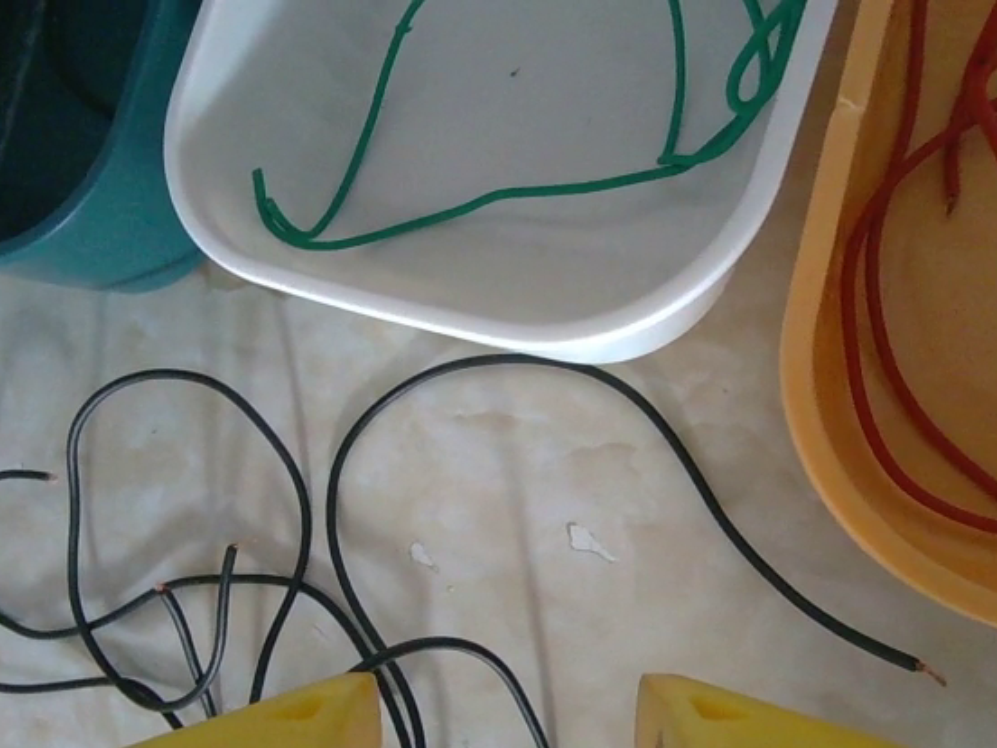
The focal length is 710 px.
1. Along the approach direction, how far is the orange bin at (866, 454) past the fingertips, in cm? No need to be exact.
9
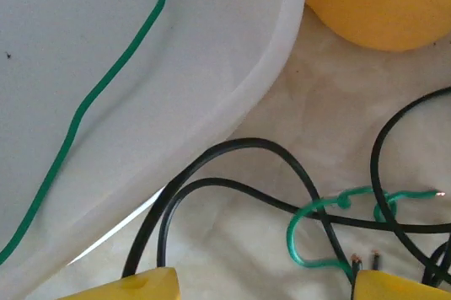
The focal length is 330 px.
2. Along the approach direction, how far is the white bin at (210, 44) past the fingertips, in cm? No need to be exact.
8
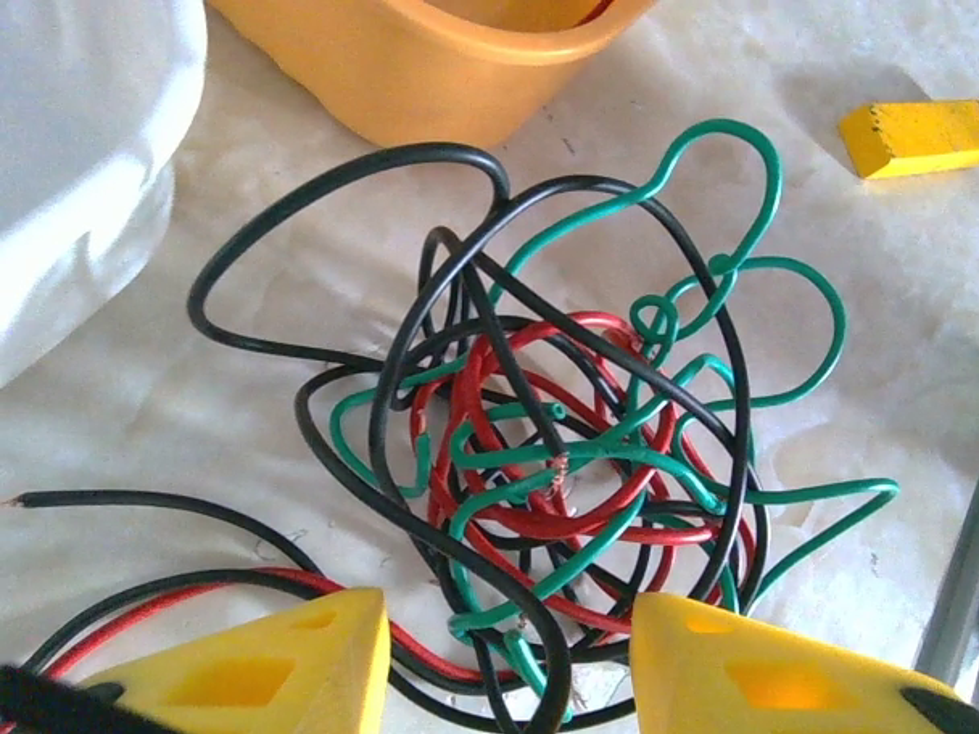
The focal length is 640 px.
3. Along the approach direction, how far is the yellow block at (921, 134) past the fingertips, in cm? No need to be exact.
24
